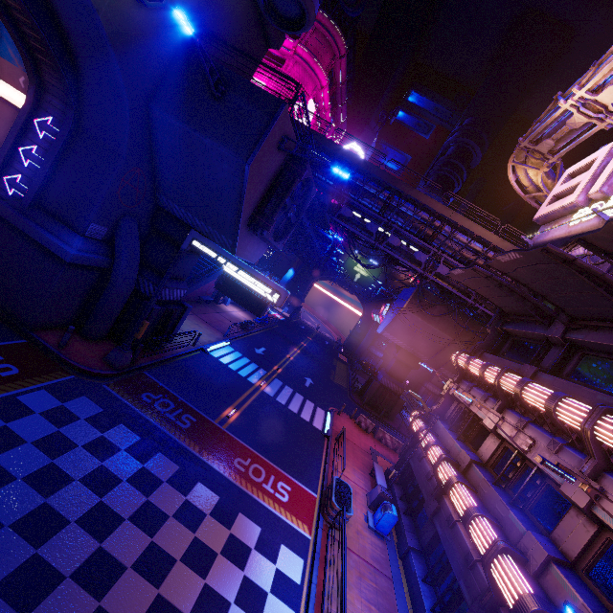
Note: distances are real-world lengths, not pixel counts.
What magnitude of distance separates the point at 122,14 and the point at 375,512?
2213 cm

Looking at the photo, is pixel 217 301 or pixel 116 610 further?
pixel 217 301

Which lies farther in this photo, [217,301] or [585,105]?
[217,301]

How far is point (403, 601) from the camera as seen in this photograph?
446 inches

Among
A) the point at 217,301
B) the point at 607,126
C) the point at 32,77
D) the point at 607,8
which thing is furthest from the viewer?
the point at 607,8

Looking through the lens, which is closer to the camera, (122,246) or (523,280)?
(523,280)

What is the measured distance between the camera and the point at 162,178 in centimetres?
1466

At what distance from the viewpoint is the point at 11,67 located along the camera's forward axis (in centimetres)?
1327

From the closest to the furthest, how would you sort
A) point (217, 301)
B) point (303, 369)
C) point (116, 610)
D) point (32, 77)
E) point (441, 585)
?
point (116, 610) < point (441, 585) < point (32, 77) < point (303, 369) < point (217, 301)

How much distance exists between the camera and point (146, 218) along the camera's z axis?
1591 cm

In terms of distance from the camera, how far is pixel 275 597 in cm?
898

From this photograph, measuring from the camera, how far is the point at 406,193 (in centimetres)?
2527

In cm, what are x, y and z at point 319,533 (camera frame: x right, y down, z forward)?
(51, 892, 1202)

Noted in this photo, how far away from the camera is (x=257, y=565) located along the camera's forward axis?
31.3 ft

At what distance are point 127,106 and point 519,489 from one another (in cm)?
1974

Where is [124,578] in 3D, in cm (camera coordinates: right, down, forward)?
(-435, 647, 731)

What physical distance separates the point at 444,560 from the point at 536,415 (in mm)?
6915

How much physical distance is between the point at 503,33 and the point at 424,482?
267ft

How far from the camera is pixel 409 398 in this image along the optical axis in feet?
176

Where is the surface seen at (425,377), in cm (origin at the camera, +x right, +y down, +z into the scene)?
(2421, 1449, 6222)

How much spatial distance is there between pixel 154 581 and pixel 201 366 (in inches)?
503

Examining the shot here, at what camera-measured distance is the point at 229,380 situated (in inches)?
791

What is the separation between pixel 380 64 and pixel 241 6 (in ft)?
218
